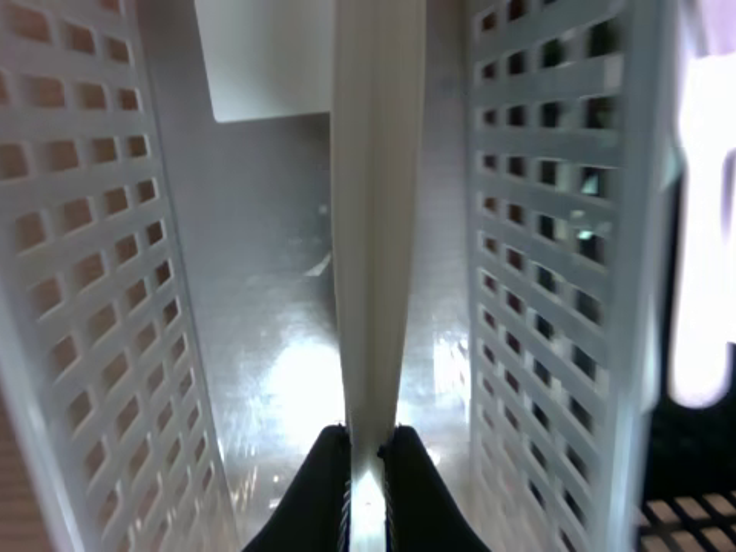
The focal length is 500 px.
The estimated depth of the spot at (572, 144) from the camera is 11.1 cm.
The z-distance from the camera to the spot at (302, 141) is 16.7 cm.
Of the spot at (296, 276) and the spot at (568, 131), the more distant from the viewpoint is the spot at (296, 276).
The spot at (721, 262) appears at a camera distance of 18.2 cm.
Measured in 3D, the distance from the spot at (721, 262) to the spot at (296, 276) is 15.5 cm.
The camera sees the spot at (201, 362) at a depth of 18.6 cm.
Taking depth into account, the spot at (568, 131) and the spot at (302, 141) are 8.8 cm apart.
The distance from the camera to the spot at (512, 108) is 13.8 cm.
